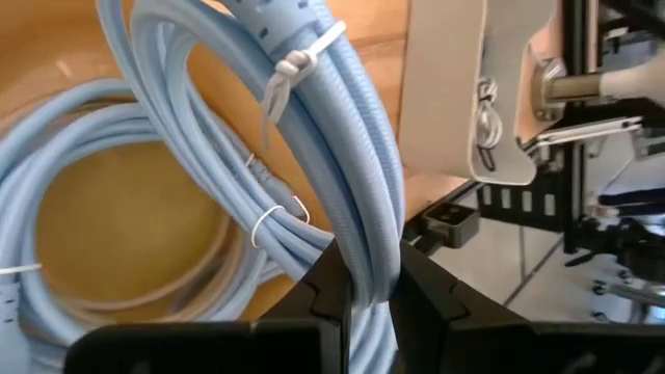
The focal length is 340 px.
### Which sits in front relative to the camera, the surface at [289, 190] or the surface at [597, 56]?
The surface at [289, 190].

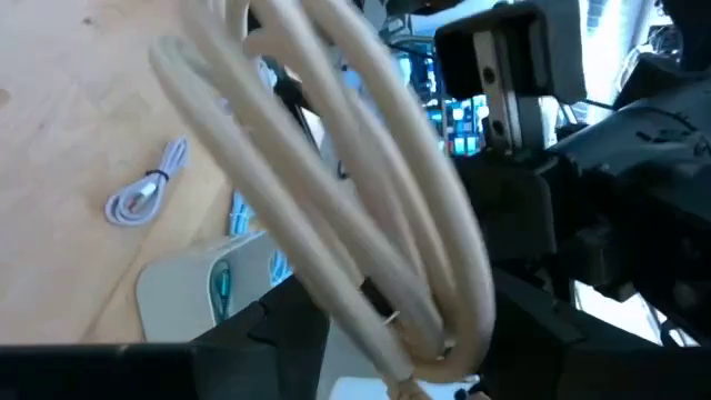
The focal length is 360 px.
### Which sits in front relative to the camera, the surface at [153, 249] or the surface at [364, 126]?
The surface at [364, 126].

